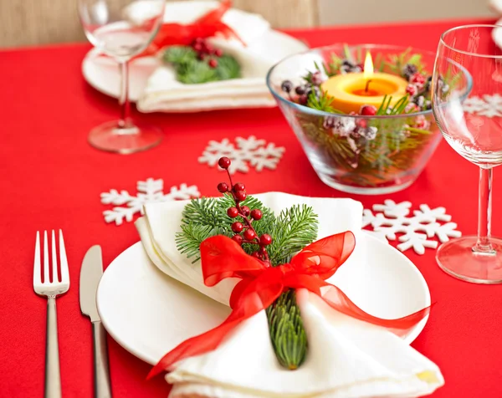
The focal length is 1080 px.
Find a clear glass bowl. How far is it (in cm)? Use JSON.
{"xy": [340, 138], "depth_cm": 102.1}
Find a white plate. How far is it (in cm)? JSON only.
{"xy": [194, 313], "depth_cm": 84.9}
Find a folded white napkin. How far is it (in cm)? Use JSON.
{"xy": [327, 328], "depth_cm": 76.6}
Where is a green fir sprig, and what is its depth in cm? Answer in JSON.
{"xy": [279, 252], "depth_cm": 86.7}
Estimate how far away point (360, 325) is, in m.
0.789
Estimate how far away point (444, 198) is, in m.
1.050
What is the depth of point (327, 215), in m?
0.926
